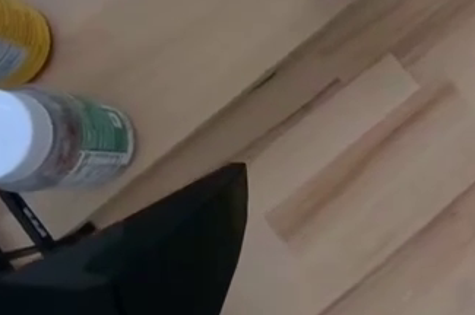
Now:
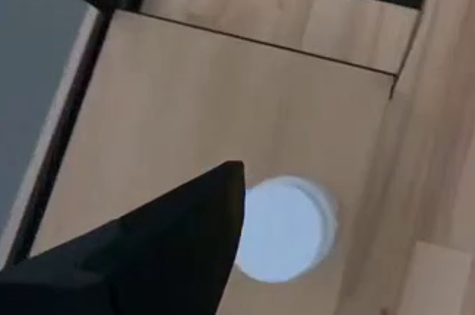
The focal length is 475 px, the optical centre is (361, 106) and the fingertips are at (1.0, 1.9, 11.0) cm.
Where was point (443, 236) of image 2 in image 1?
[410, 60]
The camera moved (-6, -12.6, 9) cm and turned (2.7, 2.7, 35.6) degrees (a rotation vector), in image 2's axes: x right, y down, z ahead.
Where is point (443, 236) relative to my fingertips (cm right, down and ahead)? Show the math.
In image 1: (410, 60)
Lens distortion: small
Corrected for the turn = (410, 60) rotated by (-2.7, -2.7, -35.6) degrees = (360, 68)
Shift in y = 68 - 236 = -168 px
Pixels from centre = 68 - 106 = -38 px
Depth = (focal length * move down - pixels from centre * move ahead) / shift = (475 * (-12.6) - (-38) * 9) / (-168) = (-5985 - (-342)) / (-168) = -5643 / (-168) = 33.6 cm
Right of the camera = (x - centre x) * depth / focal length = (443 - 361) * 33.6 / 475 = 5.8 cm
Down from the camera = (y - centre y) * depth / focal length = (236 - 106) * 33.6 / 475 = 9.2 cm
From the fingertips = (right, down, depth) - fingertips = (5.8, 9.2, 33.6) - (1.0, 1.9, 11.0) = (4.8, 7.3, 22.6) cm
Between the fingers? no
